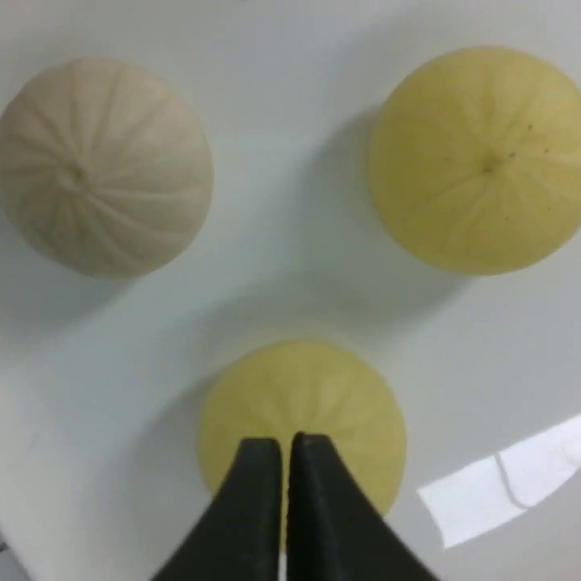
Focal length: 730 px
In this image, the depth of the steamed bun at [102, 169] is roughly 15cm.
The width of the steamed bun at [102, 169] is 5cm.
